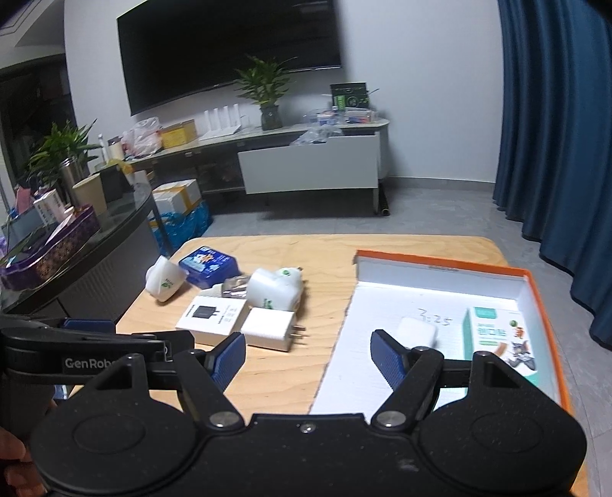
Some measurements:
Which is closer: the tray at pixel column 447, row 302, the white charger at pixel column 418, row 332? The white charger.
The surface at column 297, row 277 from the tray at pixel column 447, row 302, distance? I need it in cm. 18.7 centimeters.
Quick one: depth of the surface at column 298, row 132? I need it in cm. 116.4 centimeters.
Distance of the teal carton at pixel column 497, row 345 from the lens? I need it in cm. 22.0 centimeters.
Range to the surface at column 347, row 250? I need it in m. 0.441 meters.
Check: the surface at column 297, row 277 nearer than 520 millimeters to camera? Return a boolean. True
